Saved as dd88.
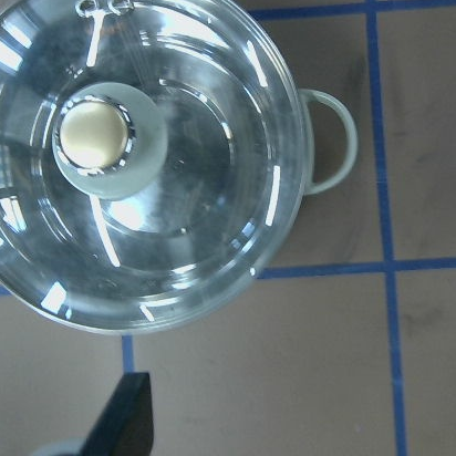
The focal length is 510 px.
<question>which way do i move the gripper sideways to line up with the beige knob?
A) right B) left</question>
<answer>B</answer>
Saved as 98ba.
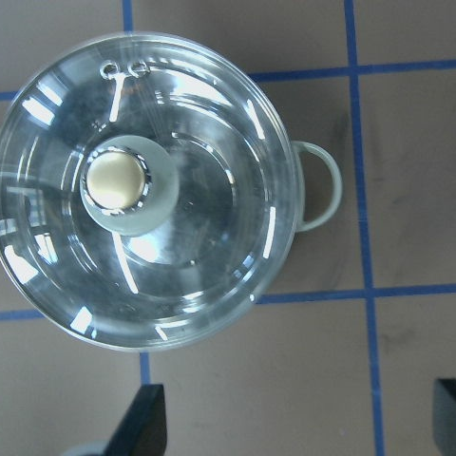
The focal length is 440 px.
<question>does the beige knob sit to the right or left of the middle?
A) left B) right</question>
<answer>A</answer>
